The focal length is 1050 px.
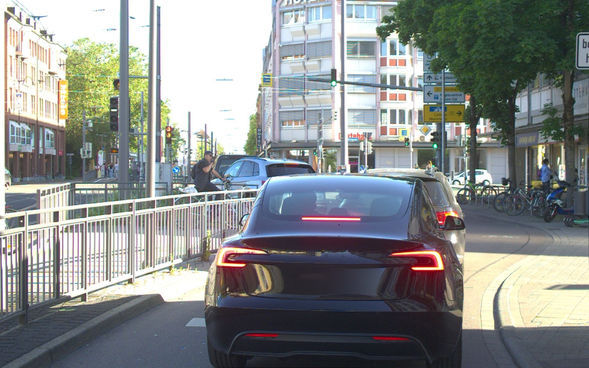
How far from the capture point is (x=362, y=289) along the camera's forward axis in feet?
22.3

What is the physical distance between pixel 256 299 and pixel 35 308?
2846mm

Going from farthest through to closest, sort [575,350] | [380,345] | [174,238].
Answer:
[174,238] → [575,350] → [380,345]

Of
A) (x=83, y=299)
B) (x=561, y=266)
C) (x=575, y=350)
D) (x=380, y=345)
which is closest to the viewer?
(x=380, y=345)

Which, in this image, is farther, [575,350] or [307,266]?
[575,350]

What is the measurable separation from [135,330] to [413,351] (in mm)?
3493

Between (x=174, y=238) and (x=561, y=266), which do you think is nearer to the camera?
(x=174, y=238)

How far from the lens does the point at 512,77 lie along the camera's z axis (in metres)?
32.9

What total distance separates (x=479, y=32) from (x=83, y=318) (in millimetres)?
21342

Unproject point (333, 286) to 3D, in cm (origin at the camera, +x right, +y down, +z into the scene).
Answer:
(27, 69, 684)

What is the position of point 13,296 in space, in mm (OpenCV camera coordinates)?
(-2245, 931, 8474)

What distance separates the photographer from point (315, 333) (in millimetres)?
6827

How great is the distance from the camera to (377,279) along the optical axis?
688 centimetres

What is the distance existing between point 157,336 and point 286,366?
8.55 ft

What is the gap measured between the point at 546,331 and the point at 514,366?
1552mm

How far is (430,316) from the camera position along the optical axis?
270 inches

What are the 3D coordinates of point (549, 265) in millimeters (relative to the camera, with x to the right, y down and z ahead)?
(3880, 1283, 15880)

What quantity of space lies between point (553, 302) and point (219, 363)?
17.1ft

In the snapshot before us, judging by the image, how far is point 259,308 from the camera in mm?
6874

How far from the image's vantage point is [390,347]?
22.3 feet

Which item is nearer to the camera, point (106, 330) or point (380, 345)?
point (380, 345)

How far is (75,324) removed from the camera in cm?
910

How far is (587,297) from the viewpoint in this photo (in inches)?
478
